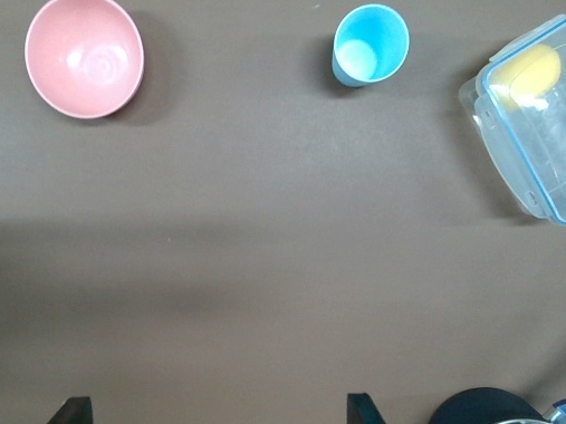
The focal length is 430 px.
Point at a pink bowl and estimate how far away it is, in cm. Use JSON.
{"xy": [83, 45], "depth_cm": 50.6}
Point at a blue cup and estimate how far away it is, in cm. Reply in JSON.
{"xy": [371, 46], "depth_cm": 50.8}
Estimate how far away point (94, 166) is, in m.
0.55
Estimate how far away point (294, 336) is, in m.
0.58
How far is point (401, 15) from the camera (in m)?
0.51
